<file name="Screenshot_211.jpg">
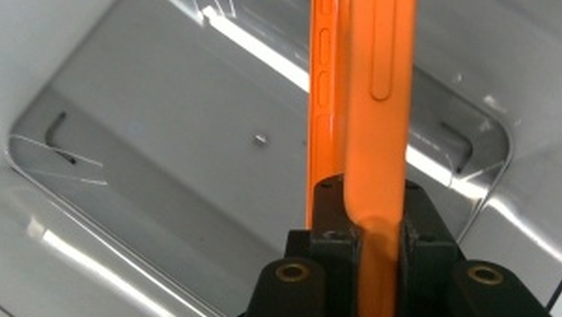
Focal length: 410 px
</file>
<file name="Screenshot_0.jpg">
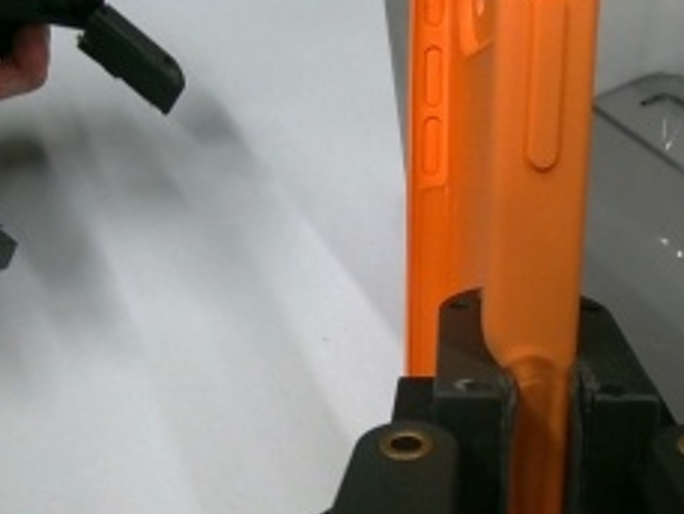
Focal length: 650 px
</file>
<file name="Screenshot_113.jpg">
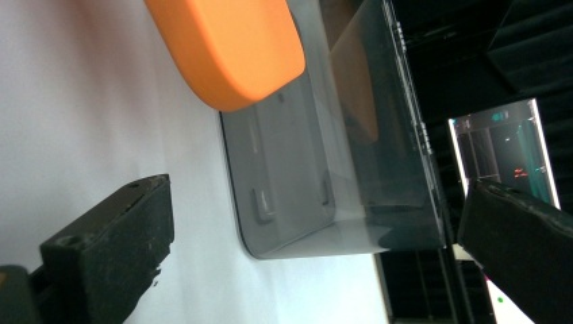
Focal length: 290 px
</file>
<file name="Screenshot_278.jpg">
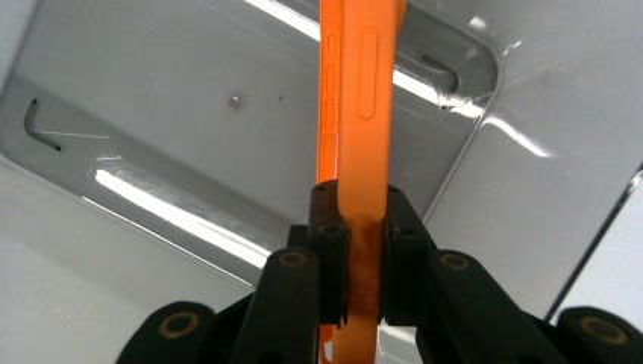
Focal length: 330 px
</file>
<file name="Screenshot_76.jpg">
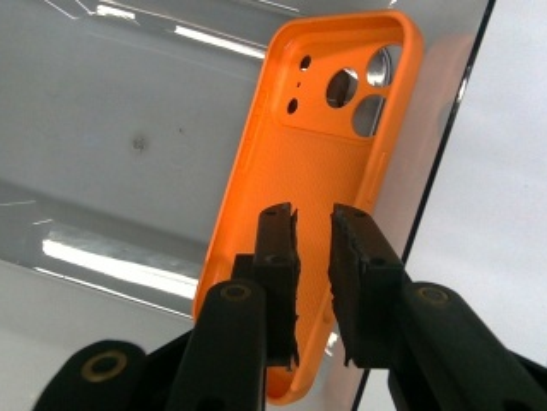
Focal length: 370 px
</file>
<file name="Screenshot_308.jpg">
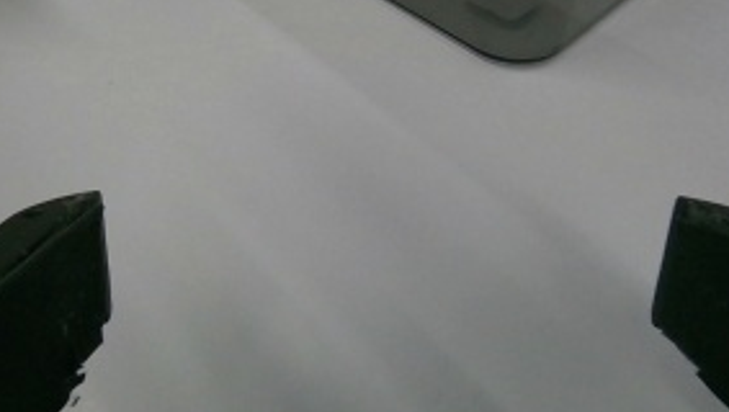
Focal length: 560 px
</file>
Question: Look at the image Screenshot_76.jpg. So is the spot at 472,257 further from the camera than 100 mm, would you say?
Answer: yep

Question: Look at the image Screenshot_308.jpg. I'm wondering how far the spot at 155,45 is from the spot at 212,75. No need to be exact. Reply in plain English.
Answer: In the real scene, the spot at 212,75 and the spot at 155,45 are separated by 31 mm, point to point.

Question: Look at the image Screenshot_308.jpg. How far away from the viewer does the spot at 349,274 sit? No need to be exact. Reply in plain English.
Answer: The range from the camera to the spot at 349,274 is 155 mm.

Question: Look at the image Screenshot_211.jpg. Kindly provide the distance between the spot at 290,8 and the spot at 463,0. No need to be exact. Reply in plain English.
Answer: The distance of the spot at 290,8 from the spot at 463,0 is about 94 mm.

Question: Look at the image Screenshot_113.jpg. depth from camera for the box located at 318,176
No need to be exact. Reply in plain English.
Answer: The box located at 318,176 has a depth from the camera of 139 mm.

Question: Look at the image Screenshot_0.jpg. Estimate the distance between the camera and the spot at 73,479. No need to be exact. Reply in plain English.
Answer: The distance between the lens and the spot at 73,479 is 212 mm.

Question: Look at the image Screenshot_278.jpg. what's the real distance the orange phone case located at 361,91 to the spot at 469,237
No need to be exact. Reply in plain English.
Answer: From the orange phone case located at 361,91 to the spot at 469,237 it is 126 mm.

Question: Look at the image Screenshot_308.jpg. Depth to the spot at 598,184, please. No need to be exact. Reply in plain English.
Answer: From where the picture was taken, the spot at 598,184 is about 170 mm away.

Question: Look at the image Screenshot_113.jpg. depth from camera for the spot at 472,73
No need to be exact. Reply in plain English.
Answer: The camera sees the spot at 472,73 at a depth of 1516 mm.

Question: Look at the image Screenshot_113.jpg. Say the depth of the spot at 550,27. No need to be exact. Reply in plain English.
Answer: The estimated depth of the spot at 550,27 from the camera is 1575 mm.

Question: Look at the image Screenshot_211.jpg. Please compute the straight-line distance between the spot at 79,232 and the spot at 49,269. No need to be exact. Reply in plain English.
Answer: The vector from the spot at 79,232 to the spot at 49,269 has a length of 23 mm.

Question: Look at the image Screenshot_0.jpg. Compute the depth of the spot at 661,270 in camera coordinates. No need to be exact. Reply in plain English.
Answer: The spot at 661,270 is at a depth of 227 mm.

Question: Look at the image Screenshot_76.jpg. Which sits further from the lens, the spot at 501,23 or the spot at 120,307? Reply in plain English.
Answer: As for the spot at 120,307 and the spot at 501,23, the farther away is the spot at 120,307.

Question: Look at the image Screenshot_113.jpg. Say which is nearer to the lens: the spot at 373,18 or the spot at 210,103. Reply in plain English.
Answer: Looking at the spot at 373,18 and the spot at 210,103, the camera sits closer to the spot at 210,103.

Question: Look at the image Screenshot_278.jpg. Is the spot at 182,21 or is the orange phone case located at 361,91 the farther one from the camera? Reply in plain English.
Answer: As for the spot at 182,21 and the orange phone case located at 361,91, the farther away is the spot at 182,21.

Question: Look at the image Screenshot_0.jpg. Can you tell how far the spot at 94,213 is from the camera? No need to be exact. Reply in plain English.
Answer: From where the picture was taken, the spot at 94,213 is about 300 mm away.

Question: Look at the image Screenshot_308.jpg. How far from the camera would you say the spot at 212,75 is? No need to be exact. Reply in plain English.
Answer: From where the picture was taken, the spot at 212,75 is about 197 mm away.

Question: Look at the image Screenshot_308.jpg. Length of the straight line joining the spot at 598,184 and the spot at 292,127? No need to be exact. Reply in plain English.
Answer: From the spot at 598,184 to the spot at 292,127 it is 96 mm.

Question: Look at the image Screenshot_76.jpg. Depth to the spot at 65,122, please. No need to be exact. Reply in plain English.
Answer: The range from the camera to the spot at 65,122 is 192 mm.

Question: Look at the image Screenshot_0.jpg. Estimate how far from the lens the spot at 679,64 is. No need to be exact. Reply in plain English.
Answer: The z-distance from the camera to the spot at 679,64 is 316 mm.

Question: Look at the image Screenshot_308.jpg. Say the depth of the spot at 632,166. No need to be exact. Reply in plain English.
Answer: The spot at 632,166 appears at a camera distance of 173 mm.

